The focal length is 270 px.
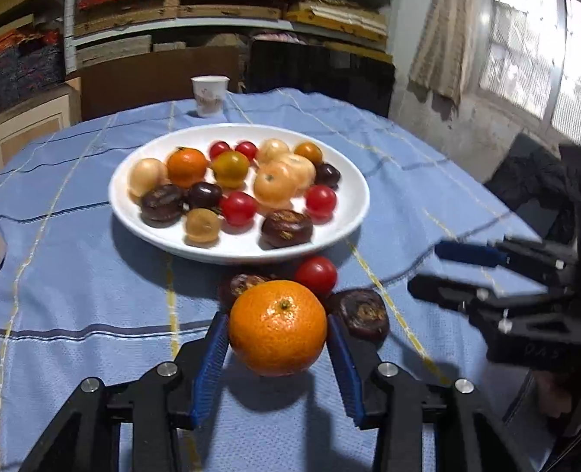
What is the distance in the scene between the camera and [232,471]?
0.09 m

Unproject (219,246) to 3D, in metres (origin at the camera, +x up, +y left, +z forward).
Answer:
(-0.008, 0.054, 0.201)

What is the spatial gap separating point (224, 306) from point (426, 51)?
1.79 meters

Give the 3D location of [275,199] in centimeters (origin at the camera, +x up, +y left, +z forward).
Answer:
(3.2, 1.3, 23.2)

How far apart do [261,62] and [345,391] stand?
1406 millimetres

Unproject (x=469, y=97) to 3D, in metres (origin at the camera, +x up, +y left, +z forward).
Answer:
(0.821, -1.044, 1.130)

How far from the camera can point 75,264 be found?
170mm

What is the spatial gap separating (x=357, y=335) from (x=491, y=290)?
8.3cm

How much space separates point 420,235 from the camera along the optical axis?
25.7cm

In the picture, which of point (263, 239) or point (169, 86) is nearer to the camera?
point (263, 239)

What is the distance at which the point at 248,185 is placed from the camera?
0.903 feet

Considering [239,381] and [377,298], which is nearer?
[239,381]

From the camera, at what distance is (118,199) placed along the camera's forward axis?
0.632 feet

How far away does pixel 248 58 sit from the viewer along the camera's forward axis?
3.709 ft

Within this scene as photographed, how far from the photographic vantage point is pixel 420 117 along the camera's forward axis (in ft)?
4.88

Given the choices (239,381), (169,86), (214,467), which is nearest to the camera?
(214,467)

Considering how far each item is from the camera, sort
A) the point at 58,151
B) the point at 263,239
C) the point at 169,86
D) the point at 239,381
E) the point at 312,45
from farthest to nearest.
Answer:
the point at 312,45 → the point at 169,86 → the point at 58,151 → the point at 263,239 → the point at 239,381

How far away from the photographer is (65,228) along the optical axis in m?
0.20

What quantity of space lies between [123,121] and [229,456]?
618 millimetres

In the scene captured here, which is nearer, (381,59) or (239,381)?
(239,381)

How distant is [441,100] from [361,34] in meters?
0.63

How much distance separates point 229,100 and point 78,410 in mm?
671

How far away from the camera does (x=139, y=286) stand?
170mm
